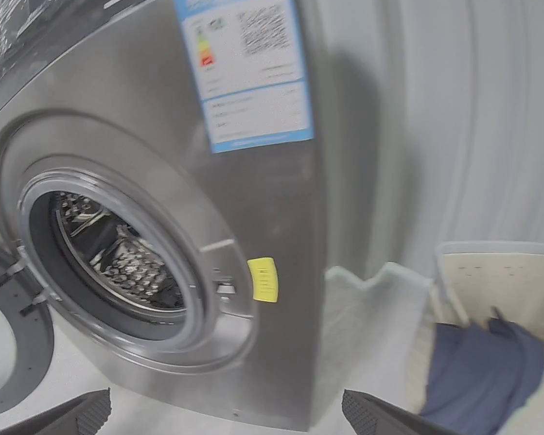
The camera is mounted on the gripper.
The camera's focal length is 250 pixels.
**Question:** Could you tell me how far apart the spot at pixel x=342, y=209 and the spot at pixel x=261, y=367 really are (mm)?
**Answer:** 598 millimetres

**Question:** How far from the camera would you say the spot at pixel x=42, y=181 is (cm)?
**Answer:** 21.4 centimetres

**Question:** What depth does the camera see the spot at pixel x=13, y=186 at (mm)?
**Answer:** 234 millimetres

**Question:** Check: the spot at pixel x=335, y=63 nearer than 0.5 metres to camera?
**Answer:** no

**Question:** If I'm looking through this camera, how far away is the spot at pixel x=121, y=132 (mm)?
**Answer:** 179 millimetres

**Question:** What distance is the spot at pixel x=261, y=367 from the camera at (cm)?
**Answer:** 31.1 centimetres

